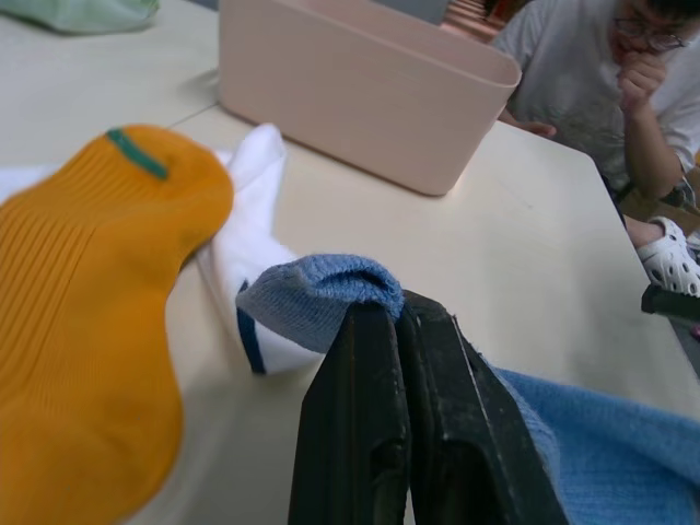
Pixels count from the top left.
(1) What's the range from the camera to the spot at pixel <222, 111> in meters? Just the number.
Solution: 0.362
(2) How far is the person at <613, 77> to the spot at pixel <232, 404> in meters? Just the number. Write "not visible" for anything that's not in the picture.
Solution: 1.103
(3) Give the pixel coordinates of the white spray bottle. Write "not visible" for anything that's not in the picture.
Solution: not visible
